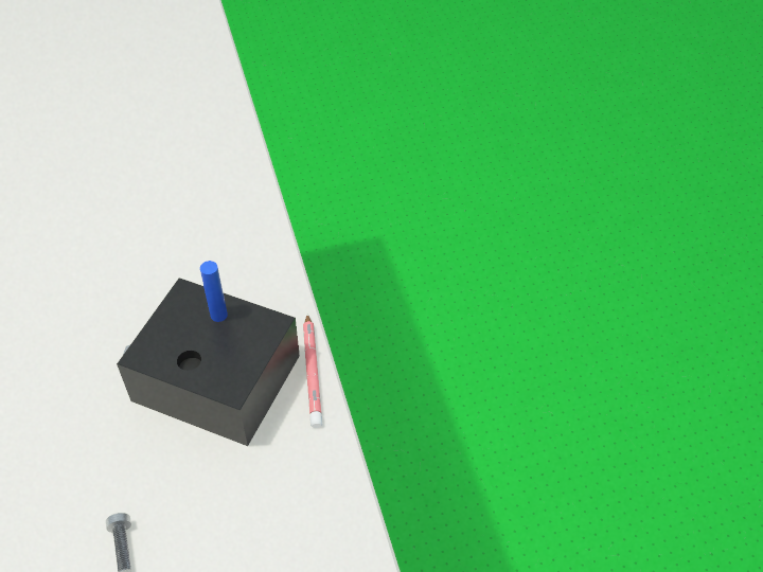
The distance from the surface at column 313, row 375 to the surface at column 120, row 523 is 16 centimetres.
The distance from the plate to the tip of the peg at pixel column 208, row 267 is 5 centimetres.
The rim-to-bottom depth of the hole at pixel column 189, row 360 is 1 centimetre.
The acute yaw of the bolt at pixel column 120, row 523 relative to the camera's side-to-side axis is 73°.
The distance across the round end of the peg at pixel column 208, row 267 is 1 centimetre.
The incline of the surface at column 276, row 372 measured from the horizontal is 90°.
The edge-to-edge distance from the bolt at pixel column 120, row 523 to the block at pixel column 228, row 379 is 8 centimetres.
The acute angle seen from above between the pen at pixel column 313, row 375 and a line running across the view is 83°.
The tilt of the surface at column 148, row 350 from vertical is 90°.
